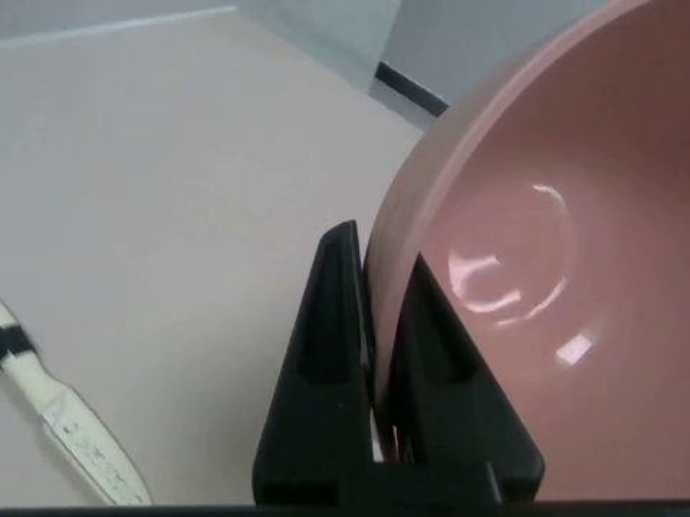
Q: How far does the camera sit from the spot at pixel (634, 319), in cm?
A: 16 centimetres.
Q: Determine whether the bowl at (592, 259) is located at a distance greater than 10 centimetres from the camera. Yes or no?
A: Yes.
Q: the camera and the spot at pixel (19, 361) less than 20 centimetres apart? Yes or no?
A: No.
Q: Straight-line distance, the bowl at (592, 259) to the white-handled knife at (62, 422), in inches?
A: 12 inches.
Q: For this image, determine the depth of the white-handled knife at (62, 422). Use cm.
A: 29 centimetres.
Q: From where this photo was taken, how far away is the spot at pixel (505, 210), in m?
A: 0.16 metres.
